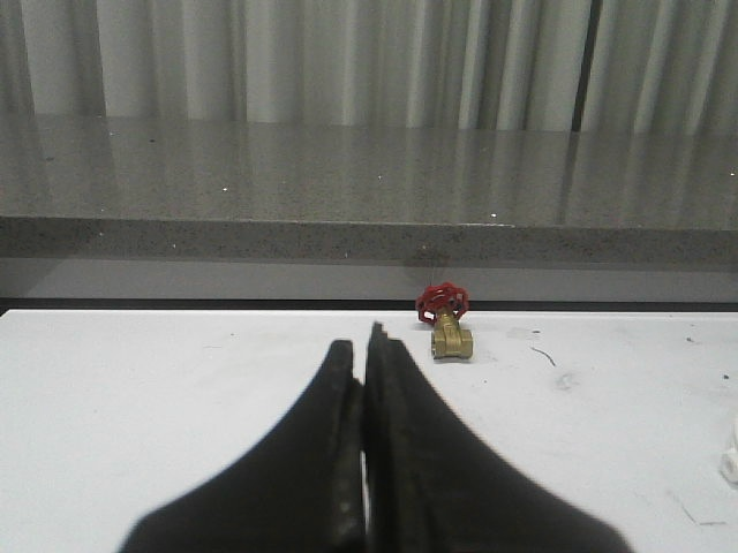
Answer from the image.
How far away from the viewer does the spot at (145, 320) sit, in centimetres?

54.6

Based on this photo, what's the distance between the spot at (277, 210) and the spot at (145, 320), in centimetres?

16.7

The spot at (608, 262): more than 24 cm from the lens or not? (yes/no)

Yes

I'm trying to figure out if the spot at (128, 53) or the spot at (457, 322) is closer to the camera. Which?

spot at (457, 322)

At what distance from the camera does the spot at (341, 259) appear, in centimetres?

57.2

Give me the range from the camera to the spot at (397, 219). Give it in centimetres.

57.2

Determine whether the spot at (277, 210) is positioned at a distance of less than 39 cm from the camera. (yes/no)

No

